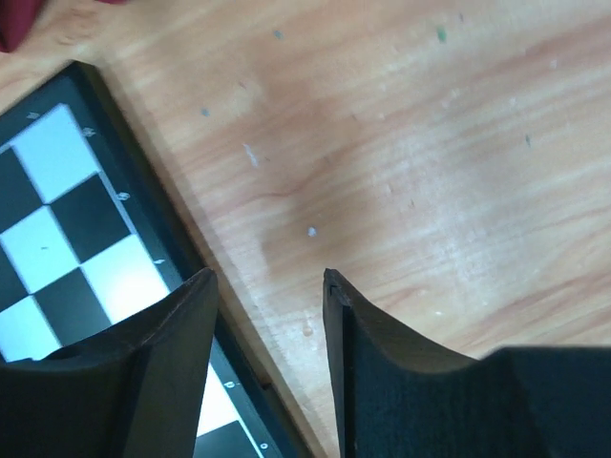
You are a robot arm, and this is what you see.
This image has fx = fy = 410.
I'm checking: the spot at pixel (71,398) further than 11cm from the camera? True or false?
False.
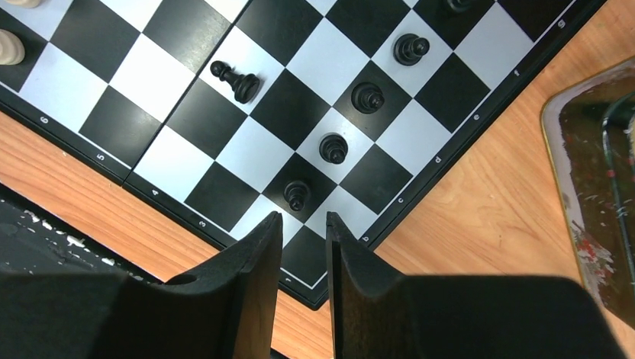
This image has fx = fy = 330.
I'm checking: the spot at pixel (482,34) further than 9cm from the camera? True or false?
True.
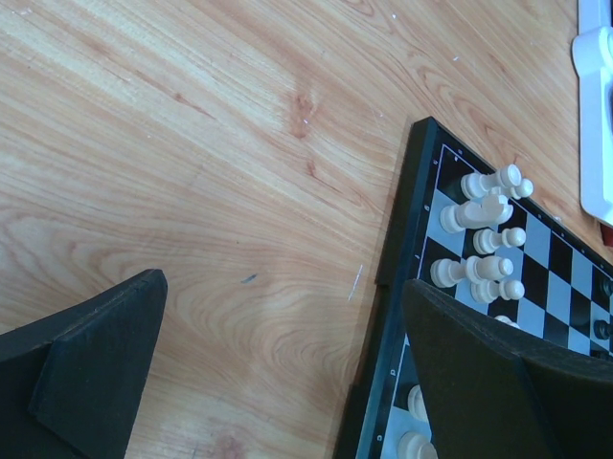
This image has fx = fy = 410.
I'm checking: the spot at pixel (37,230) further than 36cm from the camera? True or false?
False.
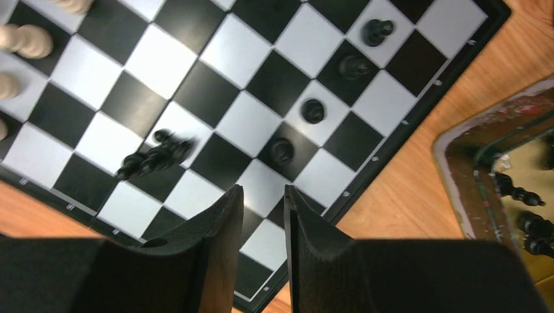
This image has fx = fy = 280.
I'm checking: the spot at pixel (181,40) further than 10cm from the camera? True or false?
True.
